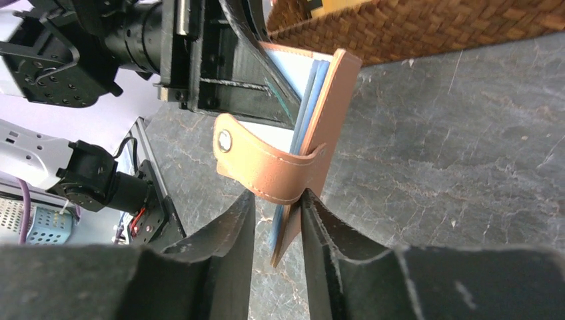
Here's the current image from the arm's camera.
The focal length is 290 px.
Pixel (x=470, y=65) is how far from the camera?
Looks like 24.0 cm.

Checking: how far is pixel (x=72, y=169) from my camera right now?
Pixel (x=72, y=169) sits about 41.0 cm away.

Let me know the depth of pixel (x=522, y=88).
Estimated at 20.9 cm.

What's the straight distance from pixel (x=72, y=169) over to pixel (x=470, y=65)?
Roughly 49.9 cm in a straight line.

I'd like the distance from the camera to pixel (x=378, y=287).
4.0 cm from the camera.

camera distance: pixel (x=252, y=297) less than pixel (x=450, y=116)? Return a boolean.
false

